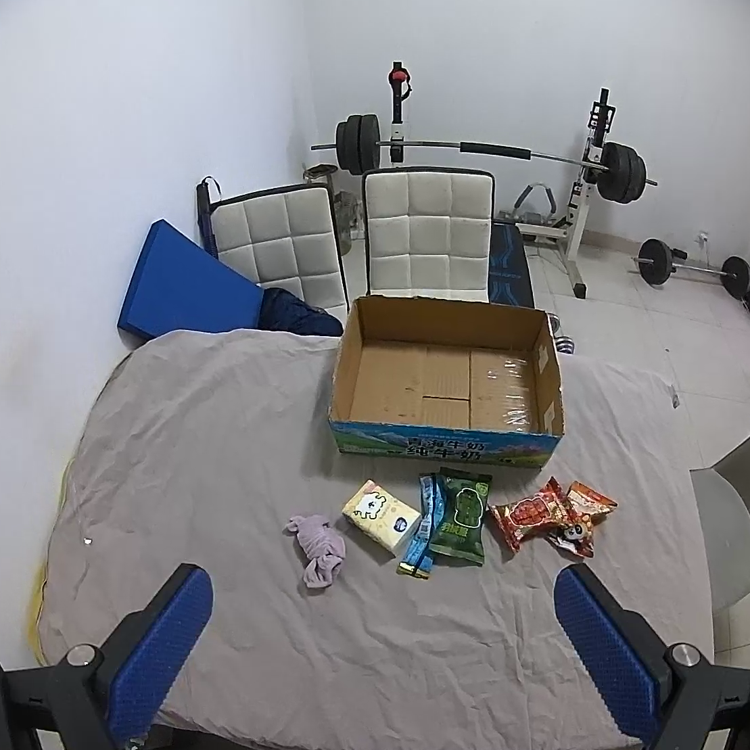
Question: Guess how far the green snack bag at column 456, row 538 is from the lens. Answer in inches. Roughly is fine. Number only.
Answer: 21

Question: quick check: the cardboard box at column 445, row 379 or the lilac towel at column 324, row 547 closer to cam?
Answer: lilac towel

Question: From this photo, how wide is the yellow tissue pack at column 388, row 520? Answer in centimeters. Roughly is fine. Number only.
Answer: 6

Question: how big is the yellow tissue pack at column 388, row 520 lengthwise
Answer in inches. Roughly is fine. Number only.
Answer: 4

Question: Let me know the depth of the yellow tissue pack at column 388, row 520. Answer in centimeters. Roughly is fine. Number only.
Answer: 55

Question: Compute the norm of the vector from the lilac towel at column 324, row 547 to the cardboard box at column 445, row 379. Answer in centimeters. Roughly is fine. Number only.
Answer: 35

